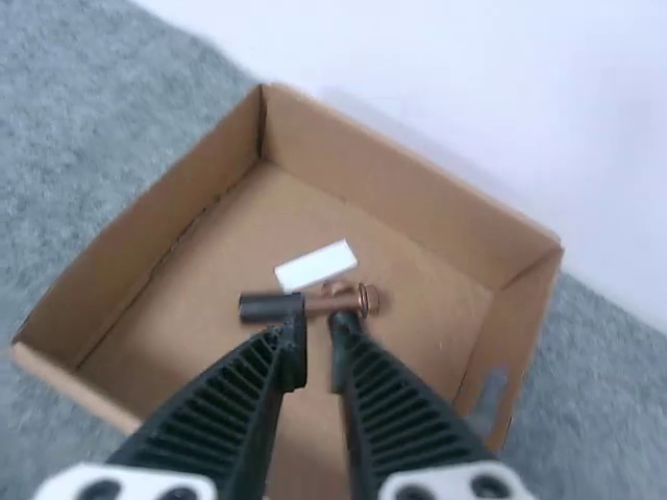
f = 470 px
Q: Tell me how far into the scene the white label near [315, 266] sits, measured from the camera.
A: Approx. 285 mm.
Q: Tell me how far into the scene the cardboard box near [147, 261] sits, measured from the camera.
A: Approx. 251 mm.
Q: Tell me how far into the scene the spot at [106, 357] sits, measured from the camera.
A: Approx. 238 mm.
